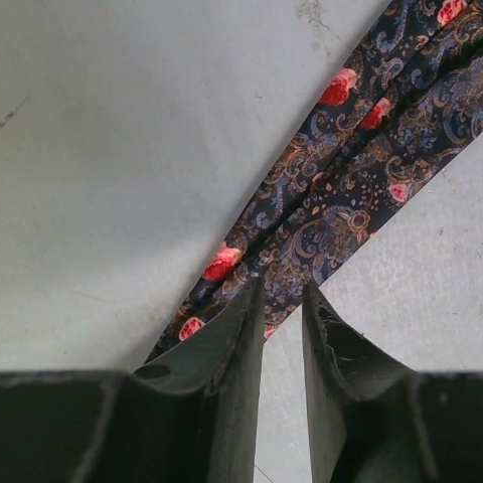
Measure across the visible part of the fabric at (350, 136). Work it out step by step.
Real size ≈ 5.9 cm
Edge pixels: (318, 102), (408, 199)
Size in the image = sqrt((408 - 318)^2 + (199 - 102)^2) = 132 px
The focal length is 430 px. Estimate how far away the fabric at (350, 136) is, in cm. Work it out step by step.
Depth = focal length * real size / size in the image = 430 * 5.9 / 132 = 19.2 cm
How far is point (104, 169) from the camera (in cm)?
17.1
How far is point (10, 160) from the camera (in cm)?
16.3
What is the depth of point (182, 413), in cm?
4.5
